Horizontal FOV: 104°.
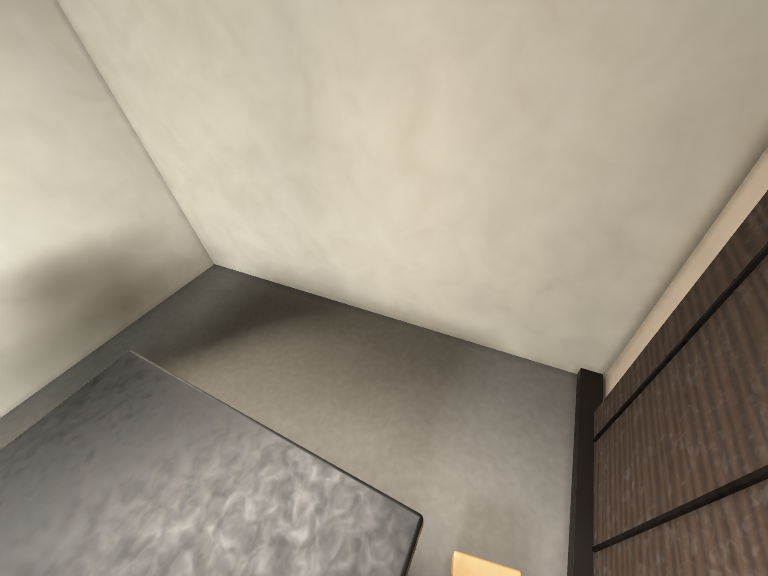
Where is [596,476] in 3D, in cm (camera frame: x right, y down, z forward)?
(109.8, 97.4, 155.6)

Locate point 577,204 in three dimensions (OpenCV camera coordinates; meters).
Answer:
(0.917, -0.396, 1.426)

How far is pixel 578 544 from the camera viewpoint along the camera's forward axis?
4.591ft

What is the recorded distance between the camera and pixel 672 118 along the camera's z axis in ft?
3.618

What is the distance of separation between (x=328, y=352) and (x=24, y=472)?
1614 millimetres

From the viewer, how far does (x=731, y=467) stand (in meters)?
0.765

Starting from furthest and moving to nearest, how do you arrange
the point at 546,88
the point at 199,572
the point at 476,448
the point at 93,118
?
the point at 93,118, the point at 476,448, the point at 546,88, the point at 199,572

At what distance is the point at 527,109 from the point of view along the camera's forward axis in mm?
1281

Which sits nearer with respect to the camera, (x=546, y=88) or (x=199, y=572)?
(x=199, y=572)

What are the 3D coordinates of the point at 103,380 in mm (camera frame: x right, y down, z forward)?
(-1406, 464, 1508)

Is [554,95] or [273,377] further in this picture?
[273,377]

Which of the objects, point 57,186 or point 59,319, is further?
point 59,319

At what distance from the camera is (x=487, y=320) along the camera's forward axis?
2.171 m

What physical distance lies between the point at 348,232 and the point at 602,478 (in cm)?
204.9

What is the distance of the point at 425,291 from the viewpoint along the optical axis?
7.450 ft

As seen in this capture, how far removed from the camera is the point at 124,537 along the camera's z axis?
1.010 metres

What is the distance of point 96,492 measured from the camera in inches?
44.24

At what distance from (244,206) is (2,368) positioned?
84.50 inches

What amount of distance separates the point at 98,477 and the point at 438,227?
6.377 ft

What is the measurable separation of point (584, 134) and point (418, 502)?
1.963 meters

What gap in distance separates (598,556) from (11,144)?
416.7 centimetres

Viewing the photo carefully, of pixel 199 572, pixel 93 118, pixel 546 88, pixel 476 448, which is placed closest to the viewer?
pixel 199 572

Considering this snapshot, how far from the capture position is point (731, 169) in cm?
111.8
